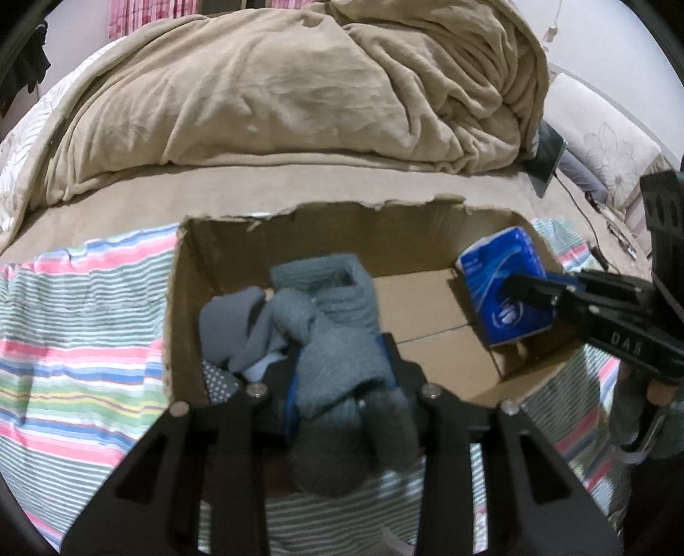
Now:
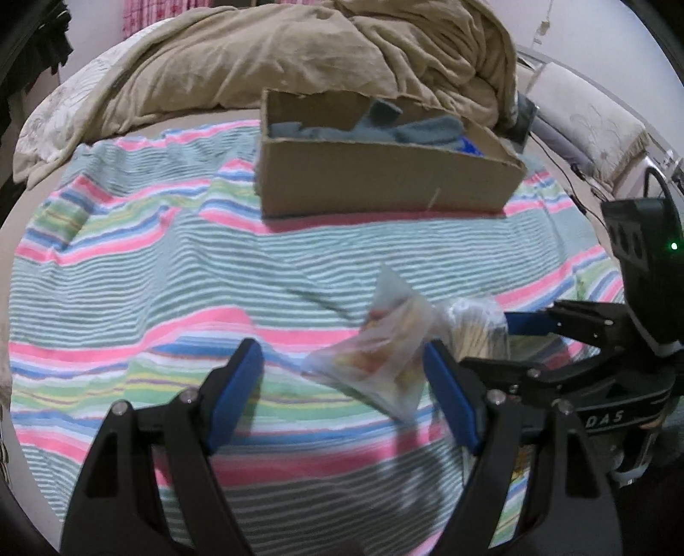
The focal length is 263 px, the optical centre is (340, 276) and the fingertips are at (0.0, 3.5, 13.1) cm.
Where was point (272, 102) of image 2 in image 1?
[203, 239]
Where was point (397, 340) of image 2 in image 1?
out of view
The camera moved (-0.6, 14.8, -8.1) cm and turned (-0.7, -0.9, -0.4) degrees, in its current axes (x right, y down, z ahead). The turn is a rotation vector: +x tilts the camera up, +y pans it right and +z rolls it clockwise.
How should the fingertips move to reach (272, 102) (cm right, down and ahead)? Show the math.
Match in image 1: (203, 239)
Lens distortion: too large to triangulate
Depth ≈ 20.8 cm
Right of the camera ≈ -6.6 cm
Down from the camera ≈ -16.8 cm
From the fingertips = (right, down, depth) - fingertips = (-6.6, -16.8, 20.8) - (0.0, 3.5, 13.1) = (-6.6, -20.3, 7.7) cm
If I closed now, would that point be between the fingertips? no
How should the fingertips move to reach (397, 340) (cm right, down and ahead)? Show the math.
Match in image 1: out of view, so can't triangulate
Depth ≈ 13.0 cm
Right of the camera ≈ 3.0 cm
Down from the camera ≈ 3.3 cm
From the fingertips = (right, down, depth) - fingertips = (3.0, 3.3, 13.0) - (0.0, 3.5, 13.1) = (3.0, -0.2, -0.1) cm
If I closed now, would that point be between the fingertips? maybe
